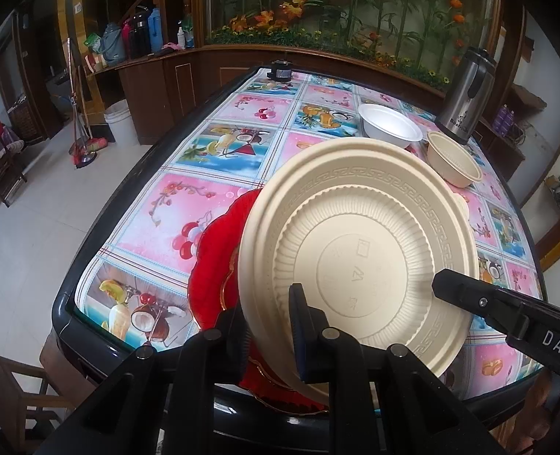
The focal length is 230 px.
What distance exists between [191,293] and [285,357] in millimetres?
85

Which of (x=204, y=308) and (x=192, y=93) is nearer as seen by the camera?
(x=204, y=308)

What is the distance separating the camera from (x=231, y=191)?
0.27m

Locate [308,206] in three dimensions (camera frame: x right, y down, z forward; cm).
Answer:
(1.8, -1.3, 13.9)

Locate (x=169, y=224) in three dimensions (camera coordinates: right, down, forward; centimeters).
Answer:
(-12.5, -0.4, 23.5)

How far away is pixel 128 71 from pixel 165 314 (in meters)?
1.68

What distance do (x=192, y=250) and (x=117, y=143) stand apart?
6.590 feet

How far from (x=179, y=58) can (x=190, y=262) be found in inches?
57.86

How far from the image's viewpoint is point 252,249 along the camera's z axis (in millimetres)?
94

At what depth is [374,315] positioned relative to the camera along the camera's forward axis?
0.440 feet

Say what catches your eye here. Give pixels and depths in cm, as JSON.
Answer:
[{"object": "large cream plastic plate", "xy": [359, 255], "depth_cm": 14.6}, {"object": "red scalloped plate", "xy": [212, 263], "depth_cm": 16.7}]

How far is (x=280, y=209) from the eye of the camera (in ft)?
0.36

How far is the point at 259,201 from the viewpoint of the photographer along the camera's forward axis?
10.2 cm

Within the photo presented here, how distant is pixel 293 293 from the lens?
4.33 inches

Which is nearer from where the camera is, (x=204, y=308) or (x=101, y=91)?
(x=204, y=308)

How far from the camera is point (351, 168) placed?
0.429 feet

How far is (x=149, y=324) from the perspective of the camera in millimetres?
165

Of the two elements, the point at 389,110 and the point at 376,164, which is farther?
the point at 389,110
